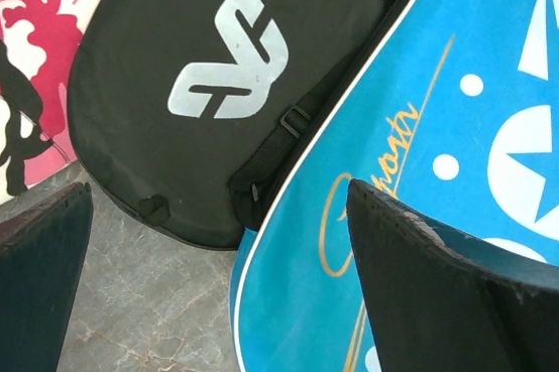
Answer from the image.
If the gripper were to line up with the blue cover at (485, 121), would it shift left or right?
Right
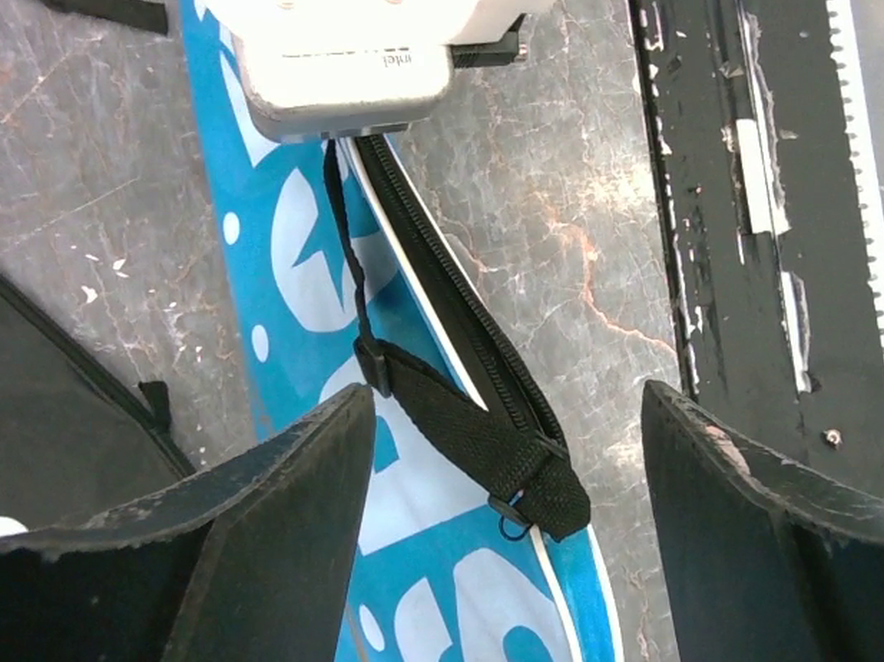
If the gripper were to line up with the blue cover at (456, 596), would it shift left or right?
Left
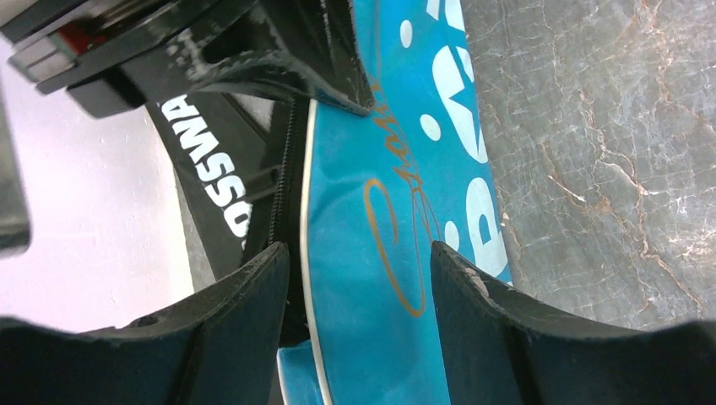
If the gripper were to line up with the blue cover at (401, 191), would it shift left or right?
Right
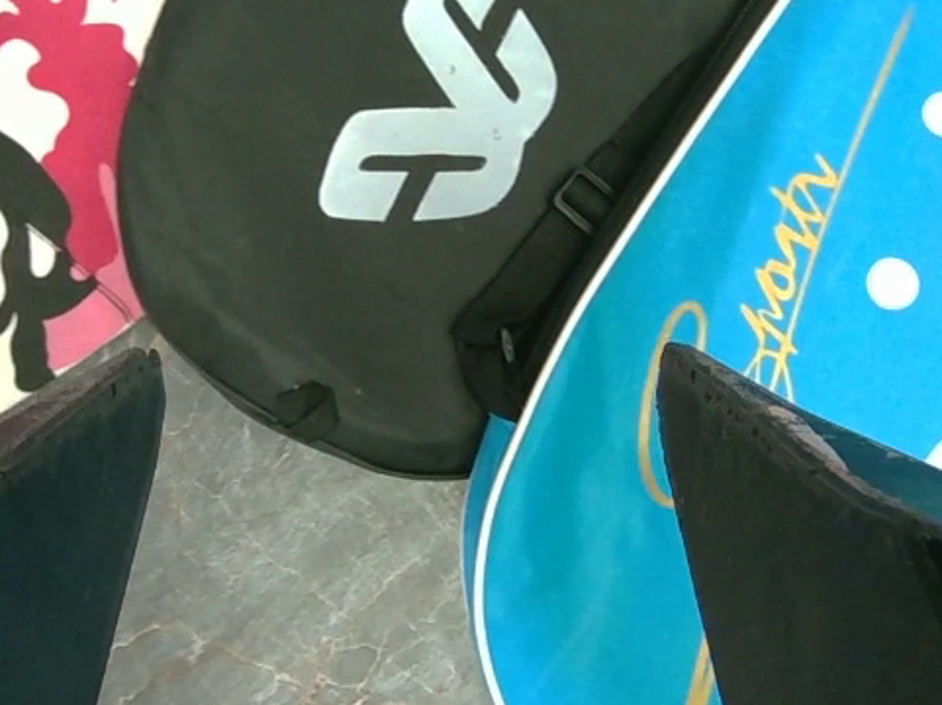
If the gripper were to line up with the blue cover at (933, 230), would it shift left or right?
Right
